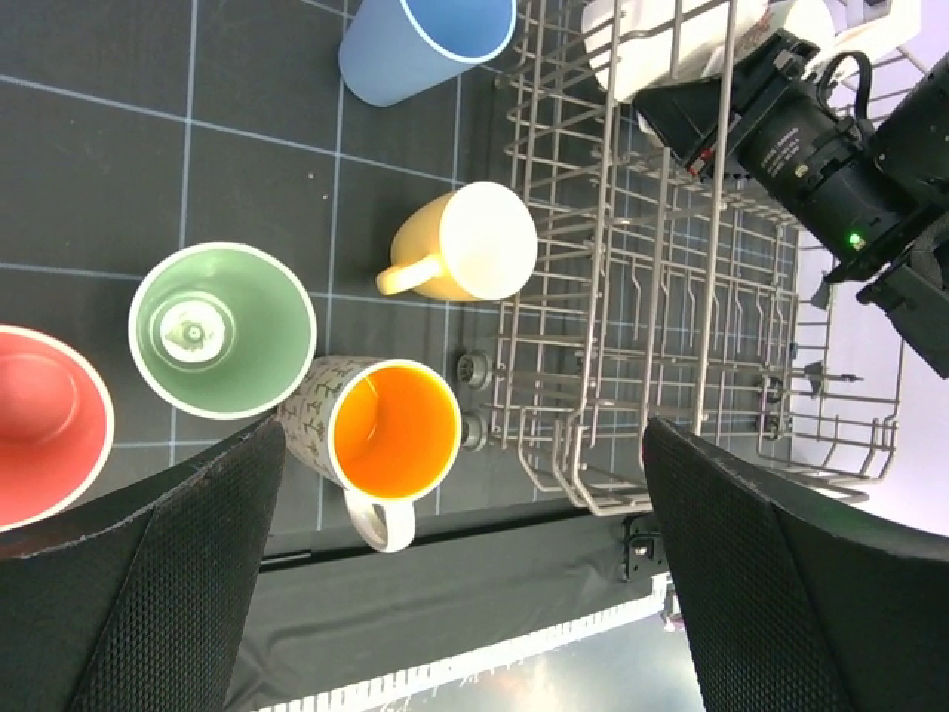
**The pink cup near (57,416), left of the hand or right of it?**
left

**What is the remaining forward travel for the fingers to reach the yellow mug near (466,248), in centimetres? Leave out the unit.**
22.3

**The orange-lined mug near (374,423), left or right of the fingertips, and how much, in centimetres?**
left by 7.4

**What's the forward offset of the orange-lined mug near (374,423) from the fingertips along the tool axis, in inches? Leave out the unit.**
6.7

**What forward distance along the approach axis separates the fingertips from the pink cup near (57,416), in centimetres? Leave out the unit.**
11.8

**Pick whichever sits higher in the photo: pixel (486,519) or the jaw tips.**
the jaw tips

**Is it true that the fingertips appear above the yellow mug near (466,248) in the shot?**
no

